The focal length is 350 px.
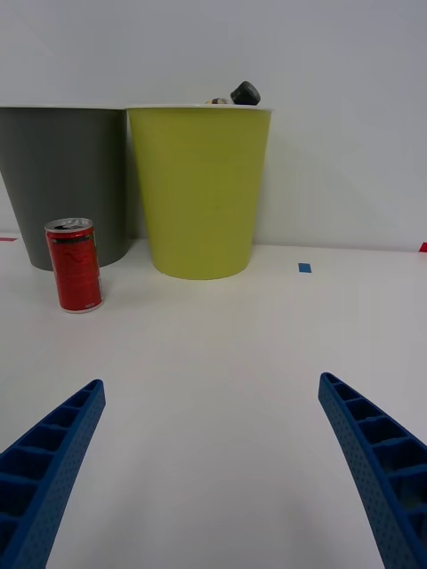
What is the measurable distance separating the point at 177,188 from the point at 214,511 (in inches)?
14.15

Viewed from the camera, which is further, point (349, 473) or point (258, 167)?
point (258, 167)

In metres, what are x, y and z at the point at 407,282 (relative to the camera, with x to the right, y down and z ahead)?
(0.291, -0.004, 0.515)

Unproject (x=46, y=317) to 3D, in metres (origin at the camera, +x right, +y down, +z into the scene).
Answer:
(-0.198, 0.039, 0.416)

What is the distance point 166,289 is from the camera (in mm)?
489

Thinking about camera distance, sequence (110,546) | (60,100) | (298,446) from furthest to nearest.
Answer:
(60,100)
(298,446)
(110,546)

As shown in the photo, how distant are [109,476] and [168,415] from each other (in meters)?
0.06

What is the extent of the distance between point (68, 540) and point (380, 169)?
0.62 metres

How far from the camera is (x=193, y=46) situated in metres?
0.52

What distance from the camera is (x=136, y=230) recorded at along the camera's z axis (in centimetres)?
68.2

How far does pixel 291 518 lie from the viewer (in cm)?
21.0

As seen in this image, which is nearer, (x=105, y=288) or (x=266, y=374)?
(x=266, y=374)

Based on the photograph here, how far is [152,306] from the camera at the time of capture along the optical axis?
44.4cm

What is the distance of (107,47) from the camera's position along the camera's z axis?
53.3 cm

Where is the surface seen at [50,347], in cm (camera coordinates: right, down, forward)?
(-16.9, 6.5, 36.3)

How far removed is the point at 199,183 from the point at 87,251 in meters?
0.16

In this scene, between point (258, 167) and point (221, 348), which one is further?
point (258, 167)

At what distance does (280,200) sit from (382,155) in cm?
17.7

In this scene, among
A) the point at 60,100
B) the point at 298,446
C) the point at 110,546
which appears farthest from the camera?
the point at 60,100

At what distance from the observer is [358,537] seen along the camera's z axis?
20.1 centimetres

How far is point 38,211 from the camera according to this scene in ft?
1.59

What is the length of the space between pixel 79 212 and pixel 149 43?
0.923ft

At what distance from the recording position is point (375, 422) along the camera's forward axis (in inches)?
4.60
